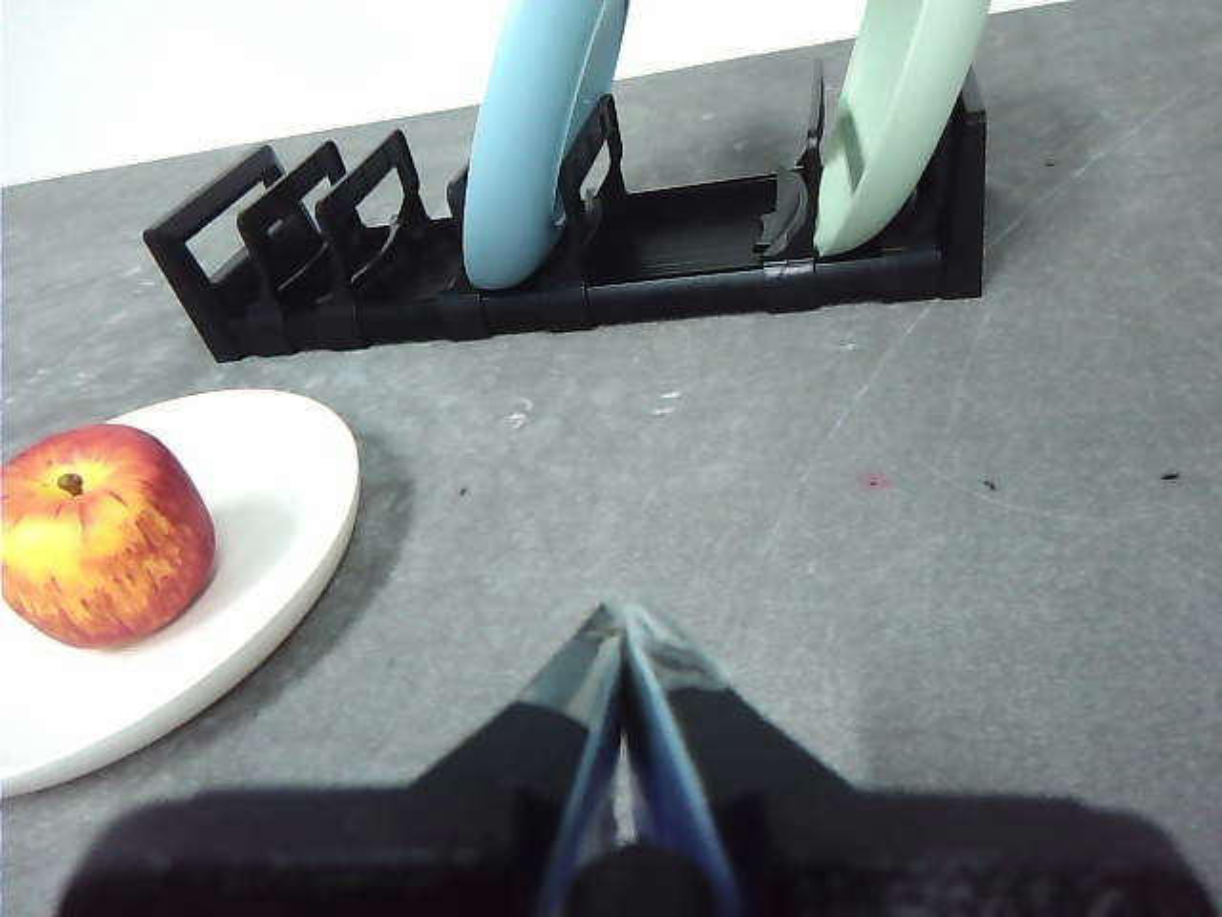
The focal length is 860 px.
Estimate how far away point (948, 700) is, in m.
0.230
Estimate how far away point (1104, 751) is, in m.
0.211
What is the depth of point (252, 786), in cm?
25.9
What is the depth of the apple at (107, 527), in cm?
29.8
